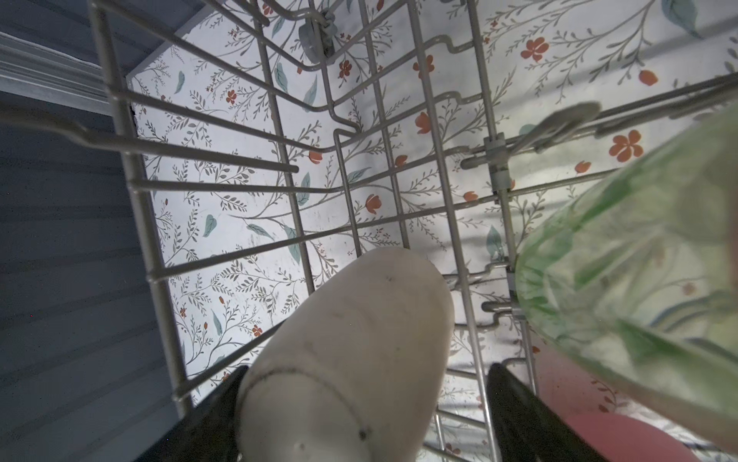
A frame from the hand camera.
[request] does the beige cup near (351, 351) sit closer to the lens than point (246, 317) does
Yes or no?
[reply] Yes
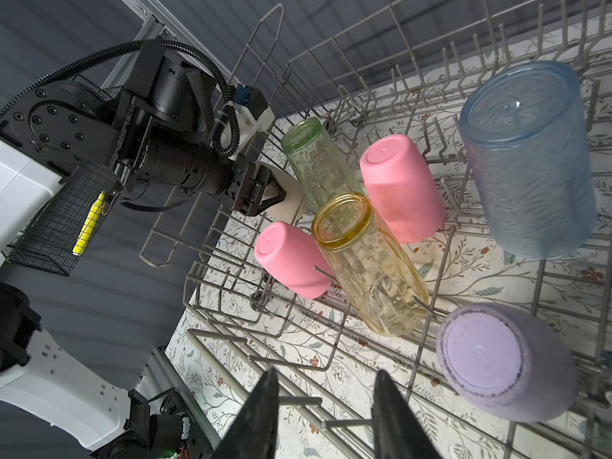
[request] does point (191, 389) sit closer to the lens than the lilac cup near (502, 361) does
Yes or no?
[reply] No
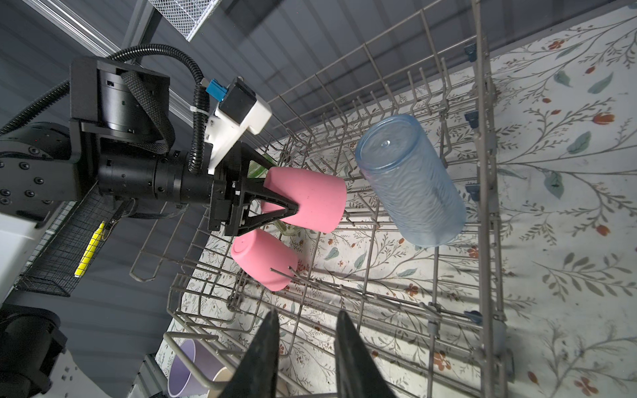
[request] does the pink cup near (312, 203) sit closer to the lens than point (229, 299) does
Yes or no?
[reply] Yes
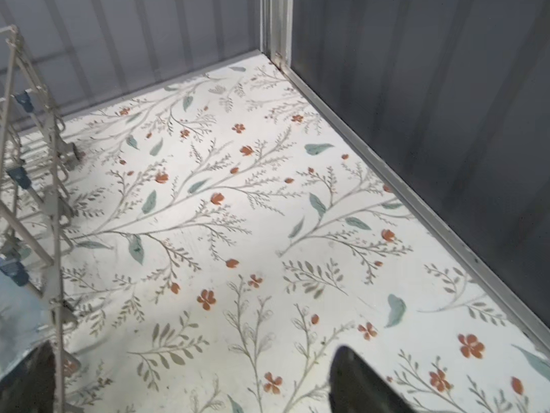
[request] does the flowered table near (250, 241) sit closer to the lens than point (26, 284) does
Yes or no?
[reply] No
